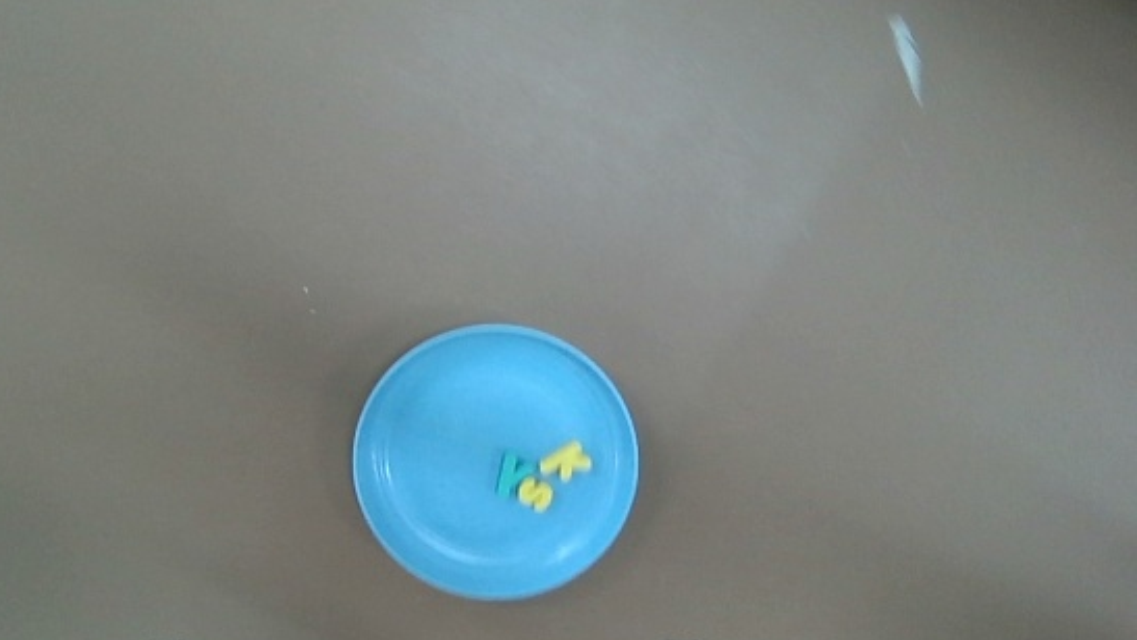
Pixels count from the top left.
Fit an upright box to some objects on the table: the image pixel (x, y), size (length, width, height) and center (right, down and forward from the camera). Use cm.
blue plate: [491, 462]; [19.4, 19.2, 2.1]; [-5.0, 10.1, 57.0] cm

